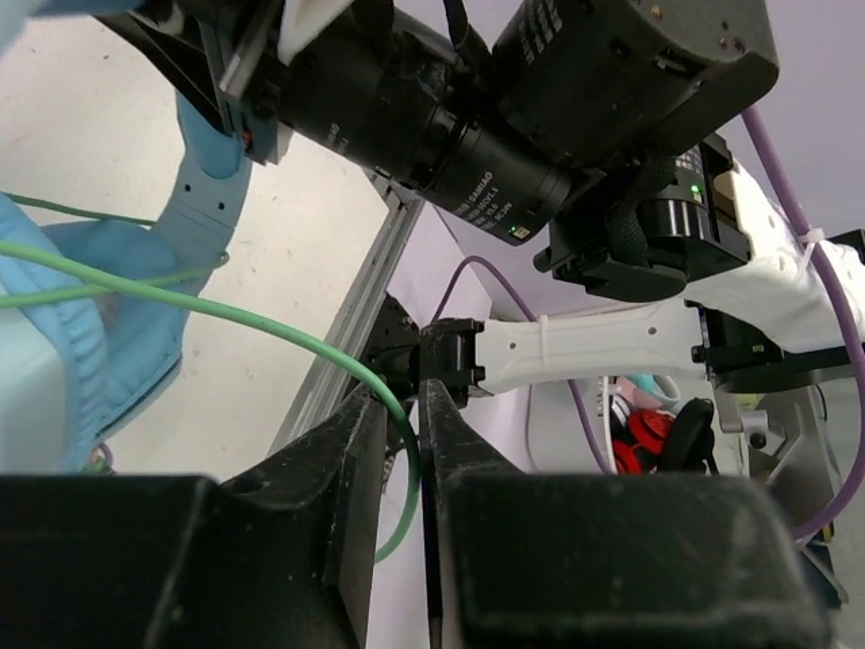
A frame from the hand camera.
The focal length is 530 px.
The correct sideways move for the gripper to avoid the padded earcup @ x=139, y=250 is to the right.
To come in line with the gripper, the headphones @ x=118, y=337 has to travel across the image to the right.
